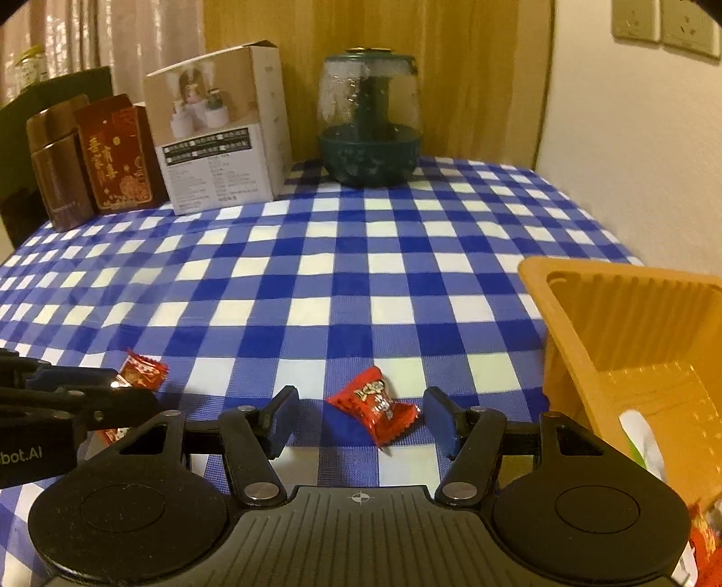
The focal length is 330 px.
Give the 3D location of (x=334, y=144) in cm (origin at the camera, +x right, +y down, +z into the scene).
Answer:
(-2.8, -18.8, 34.6)

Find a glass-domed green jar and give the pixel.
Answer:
(368,118)

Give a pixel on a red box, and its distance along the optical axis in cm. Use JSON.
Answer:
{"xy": [118, 153], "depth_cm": 31.9}

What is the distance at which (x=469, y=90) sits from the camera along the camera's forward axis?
0.39 metres

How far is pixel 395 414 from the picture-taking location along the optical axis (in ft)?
0.49

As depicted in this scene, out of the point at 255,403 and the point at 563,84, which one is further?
the point at 563,84

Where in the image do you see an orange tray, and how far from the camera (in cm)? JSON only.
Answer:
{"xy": [632, 325], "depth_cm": 15.6}

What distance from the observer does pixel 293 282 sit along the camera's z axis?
24.6cm

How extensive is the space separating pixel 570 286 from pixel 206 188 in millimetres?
363

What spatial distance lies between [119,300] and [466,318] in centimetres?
27.8

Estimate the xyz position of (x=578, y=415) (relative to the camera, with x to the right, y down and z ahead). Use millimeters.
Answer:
(92, 43, 115)

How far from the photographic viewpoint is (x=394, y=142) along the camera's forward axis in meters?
0.34

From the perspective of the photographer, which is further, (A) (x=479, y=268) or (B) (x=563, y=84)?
(B) (x=563, y=84)

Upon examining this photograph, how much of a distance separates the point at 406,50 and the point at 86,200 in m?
0.50

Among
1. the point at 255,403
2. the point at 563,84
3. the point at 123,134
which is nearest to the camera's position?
the point at 255,403

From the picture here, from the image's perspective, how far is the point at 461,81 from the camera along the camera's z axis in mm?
384

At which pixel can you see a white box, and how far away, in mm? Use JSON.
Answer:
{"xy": [221, 135], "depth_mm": 299}

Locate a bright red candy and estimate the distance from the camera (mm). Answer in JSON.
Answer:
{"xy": [374, 404], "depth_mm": 149}

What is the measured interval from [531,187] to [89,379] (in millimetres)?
506

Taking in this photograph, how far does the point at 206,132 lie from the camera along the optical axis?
29.5 centimetres

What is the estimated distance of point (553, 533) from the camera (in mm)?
41

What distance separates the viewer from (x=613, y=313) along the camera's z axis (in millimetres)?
152
